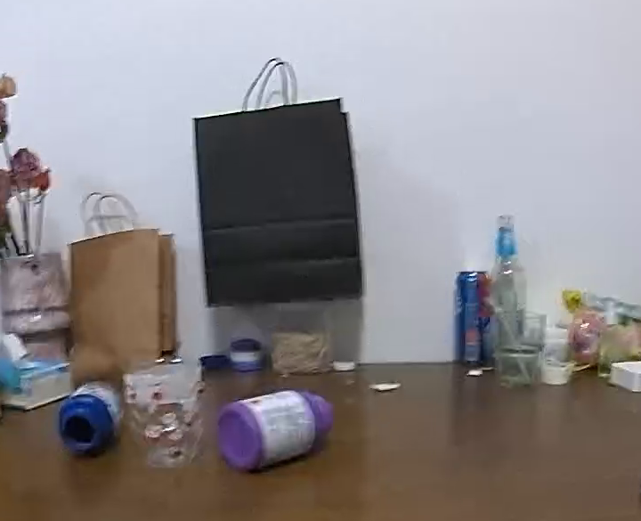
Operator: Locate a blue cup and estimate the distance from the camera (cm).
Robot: (92,419), 50 centimetres
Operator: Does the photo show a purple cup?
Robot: Yes
